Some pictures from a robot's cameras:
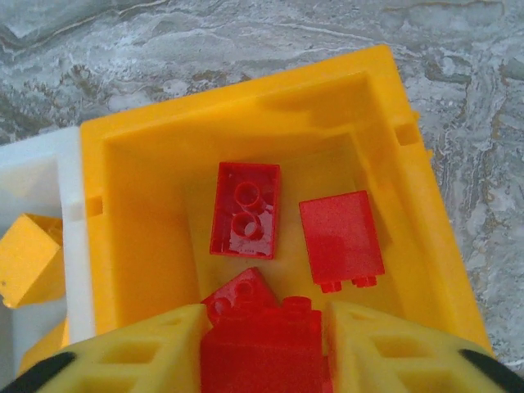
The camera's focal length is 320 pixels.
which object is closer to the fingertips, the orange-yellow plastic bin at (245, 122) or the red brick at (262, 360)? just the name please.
red brick
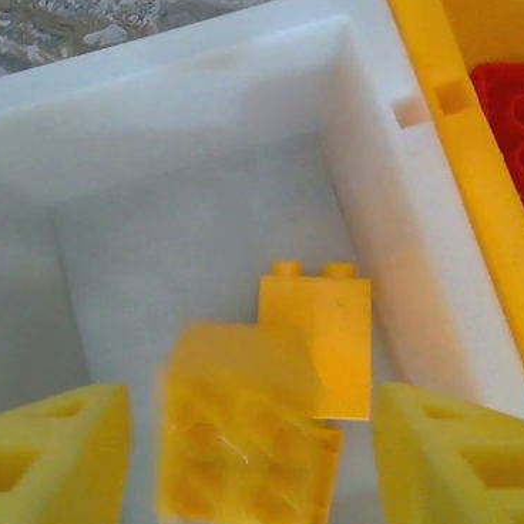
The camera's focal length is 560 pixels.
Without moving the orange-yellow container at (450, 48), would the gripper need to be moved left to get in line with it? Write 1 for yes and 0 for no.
0
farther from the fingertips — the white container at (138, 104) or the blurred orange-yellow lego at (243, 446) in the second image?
white container
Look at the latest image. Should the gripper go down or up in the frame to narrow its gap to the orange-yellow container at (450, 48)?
up
